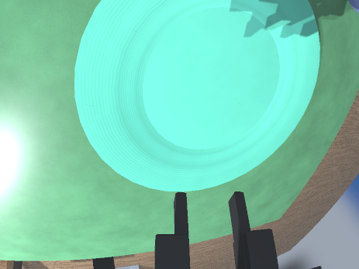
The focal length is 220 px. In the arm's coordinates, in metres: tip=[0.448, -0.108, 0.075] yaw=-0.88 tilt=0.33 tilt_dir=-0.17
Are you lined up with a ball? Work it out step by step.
Ball: at (353, 4)
Spot straight below the gripper: (163, 112)
Offset right in the picture ≈ 0.235 m
Offset up in the picture ≈ 0.155 m
Picture right, in the arm's axes = (cos(yaw), sin(yaw)) = (cos(-0.88), sin(-0.88)) = (0.637, -0.771)
Picture up, in the arm's axes = (-sin(yaw), cos(yaw)) = (0.771, 0.637)
Move = offset right × picture right + offset up × picture up = 0.235 × (0.637, -0.771) + 0.155 × (0.771, 0.637) = (0.269, -0.082) m
Target = tip + move = (0.448, -0.108) + (0.269, -0.082) = (0.717, -0.190) m
Length of the move = √(0.269² + (-0.082)²) = 0.281 m
Lined up (within 0.02 m)? 0.281 ≥ 0.02, so no
